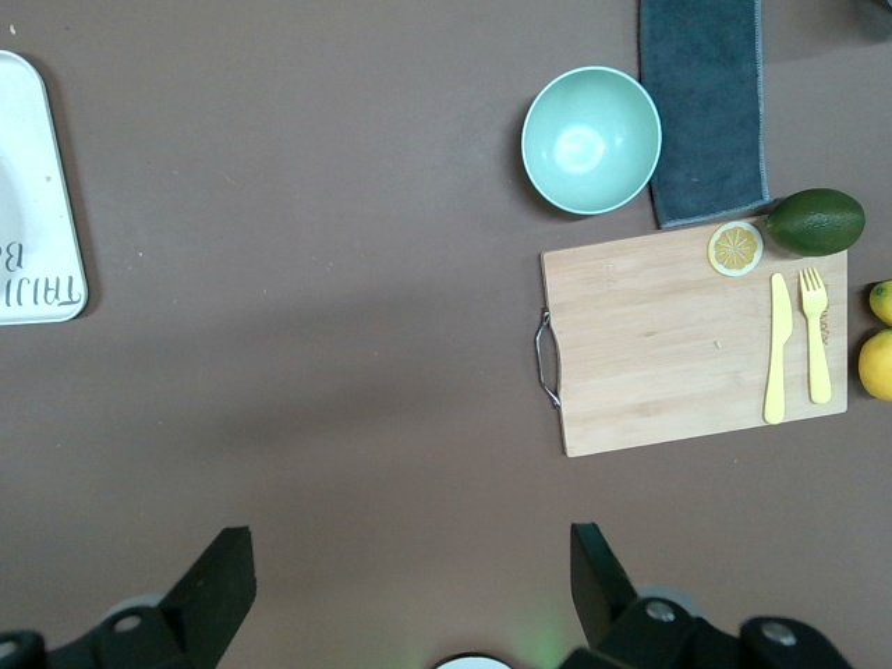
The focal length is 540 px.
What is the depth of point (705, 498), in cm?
63.8
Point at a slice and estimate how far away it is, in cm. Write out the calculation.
Pixel: (735, 244)
Opposite edges: (708, 248), (763, 248)
Apparent size = 763 - 708 = 55 px
True size ≈ 5.8 cm
Depth = focal length * true size / apparent size = 540 * 5.8 / 55 = 56.9 cm
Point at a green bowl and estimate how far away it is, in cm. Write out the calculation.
Pixel: (593, 135)
Opposite edges: (591, 67), (591, 213)
Apparent size = 213 - 67 = 146 px
True size ≈ 13.5 cm
Depth = focal length * true size / apparent size = 540 * 13.5 / 146 = 49.9 cm
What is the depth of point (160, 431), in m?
0.61
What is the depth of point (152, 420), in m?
0.60
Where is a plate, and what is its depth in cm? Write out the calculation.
Pixel: (42, 268)
Opposite edges: (43, 85), (43, 322)
Apparent size = 322 - 85 = 237 px
True size ≈ 24.0 cm
Depth = focal length * true size / apparent size = 540 * 24.0 / 237 = 54.7 cm
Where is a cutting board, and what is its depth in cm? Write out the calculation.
Pixel: (664, 337)
Opposite edges: (557, 352), (847, 312)
Apparent size = sqrt((847 - 557)^2 + (352 - 312)^2) = 293 px
True size ≈ 32.3 cm
Depth = focal length * true size / apparent size = 540 * 32.3 / 293 = 59.5 cm
